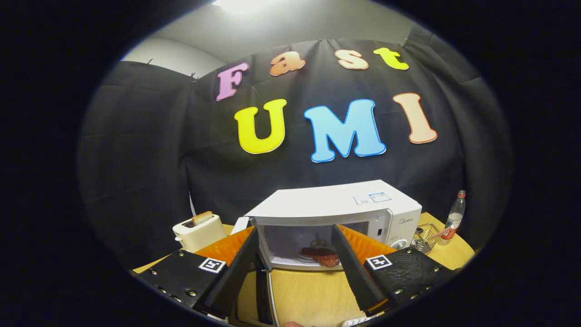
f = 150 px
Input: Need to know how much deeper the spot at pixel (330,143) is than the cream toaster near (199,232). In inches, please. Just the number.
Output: 10.0
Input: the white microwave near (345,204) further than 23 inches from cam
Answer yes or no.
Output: No
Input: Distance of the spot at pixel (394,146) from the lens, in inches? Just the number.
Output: 21.3
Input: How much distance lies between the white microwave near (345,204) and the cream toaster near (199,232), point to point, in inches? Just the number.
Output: 19.1
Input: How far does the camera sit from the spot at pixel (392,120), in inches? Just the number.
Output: 21.2
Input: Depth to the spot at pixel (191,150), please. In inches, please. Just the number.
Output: 31.5
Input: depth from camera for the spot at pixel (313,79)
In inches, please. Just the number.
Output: 26.2
